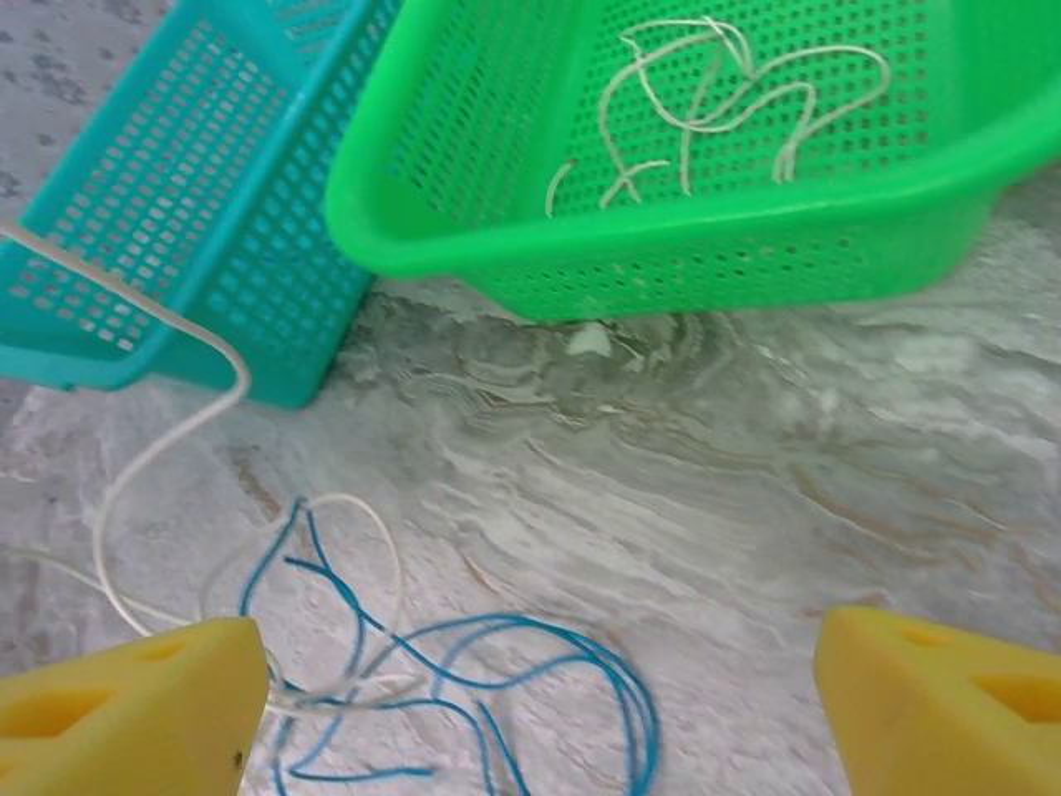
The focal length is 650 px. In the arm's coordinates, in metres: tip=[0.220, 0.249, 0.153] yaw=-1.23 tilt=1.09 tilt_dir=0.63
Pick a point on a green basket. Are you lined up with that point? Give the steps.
Green basket: at (484, 90)
Where the gripper would land, going straight down: (757, 727)
Offset right in the picture: about -0.062 m
Offset up in the picture: about 0.288 m
Picture right, in the arm's axes = (cos(yaw), sin(yaw)) = (cos(-1.23), sin(-1.23)) = (0.334, -0.942)
Picture up, in the arm's axes = (-sin(yaw), cos(yaw)) = (0.942, 0.334)
Move = offset right * picture right + offset up * picture up = -0.062 * (0.334, -0.942) + 0.288 * (0.942, 0.334) = (0.251, 0.155) m
Target = tip + move = (0.220, 0.249) + (0.251, 0.155) = (0.471, 0.404) m
Length of the move = sqrt(0.251^2 + 0.155^2) = 0.295 m
Lined up (within 0.02 m)? 0.295 >= 0.02, so no
